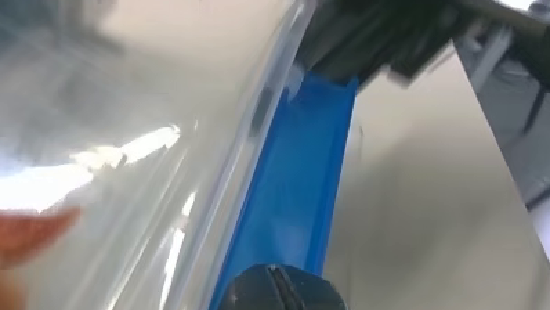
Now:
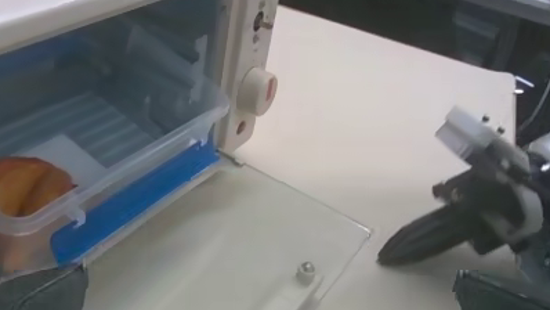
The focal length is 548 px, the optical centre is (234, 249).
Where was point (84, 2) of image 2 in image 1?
out of view
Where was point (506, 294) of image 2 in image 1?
on the gripper
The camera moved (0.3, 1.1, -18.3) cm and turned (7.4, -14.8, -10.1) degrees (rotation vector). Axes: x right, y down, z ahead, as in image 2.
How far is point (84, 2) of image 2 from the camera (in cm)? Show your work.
Same point in image 1: out of view, so can't triangulate
Depth by eye ≈ 23.8 cm
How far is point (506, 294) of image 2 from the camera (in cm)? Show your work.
Same point in image 1: it moves with the camera, so can't triangulate
Depth by eye ≈ 8.5 cm
